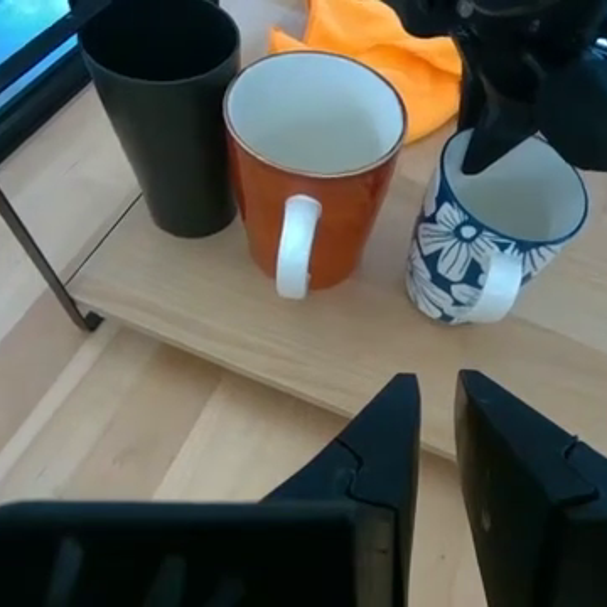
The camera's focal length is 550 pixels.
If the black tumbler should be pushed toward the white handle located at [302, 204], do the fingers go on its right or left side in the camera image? Left
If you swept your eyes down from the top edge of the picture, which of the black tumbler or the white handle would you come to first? The black tumbler
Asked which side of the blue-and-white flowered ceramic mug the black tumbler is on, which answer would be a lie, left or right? Right
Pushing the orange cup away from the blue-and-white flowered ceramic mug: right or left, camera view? Left
